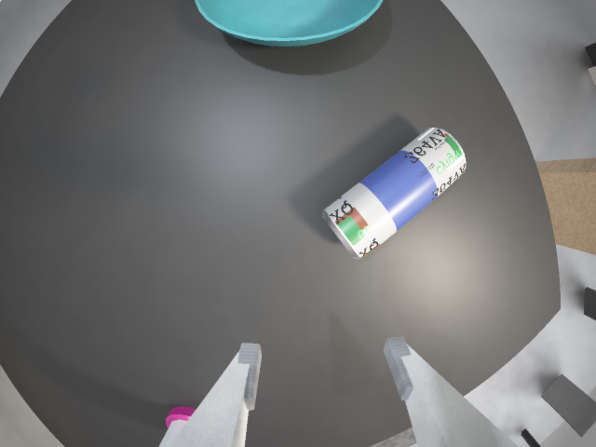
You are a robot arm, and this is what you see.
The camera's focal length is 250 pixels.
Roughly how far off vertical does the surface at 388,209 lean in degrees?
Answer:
about 89 degrees
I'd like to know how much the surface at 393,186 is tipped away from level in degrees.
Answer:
about 23 degrees
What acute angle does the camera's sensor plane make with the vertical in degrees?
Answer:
about 83 degrees
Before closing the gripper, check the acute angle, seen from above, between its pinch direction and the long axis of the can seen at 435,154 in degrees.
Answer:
about 37 degrees
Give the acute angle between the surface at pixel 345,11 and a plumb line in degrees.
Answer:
about 53 degrees
